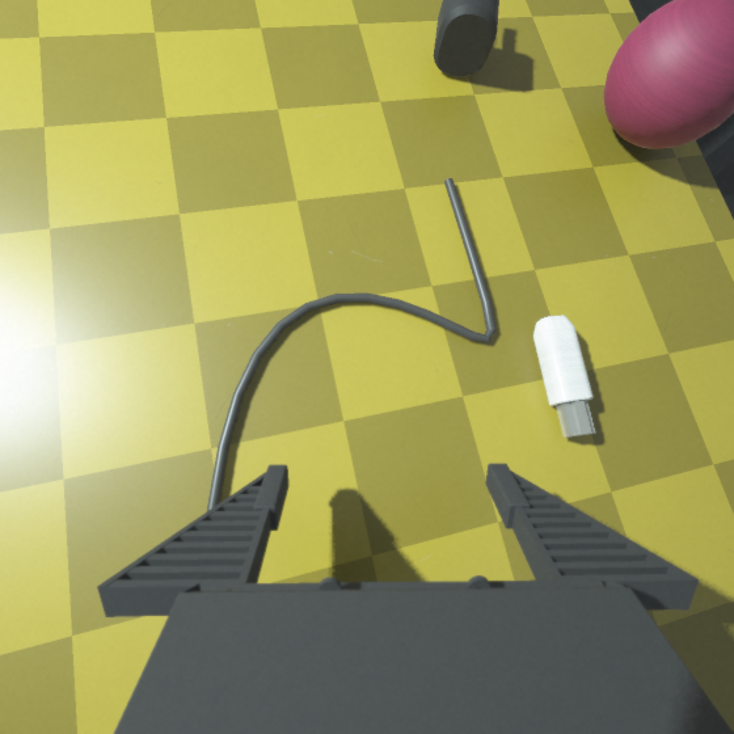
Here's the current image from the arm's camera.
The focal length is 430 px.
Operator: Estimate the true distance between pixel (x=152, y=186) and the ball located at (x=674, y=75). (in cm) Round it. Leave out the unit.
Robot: 25
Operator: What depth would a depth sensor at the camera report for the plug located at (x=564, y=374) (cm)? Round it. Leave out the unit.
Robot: 19
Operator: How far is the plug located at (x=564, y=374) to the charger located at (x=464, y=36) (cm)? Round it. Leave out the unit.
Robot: 18
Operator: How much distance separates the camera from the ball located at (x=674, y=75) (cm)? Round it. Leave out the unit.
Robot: 20
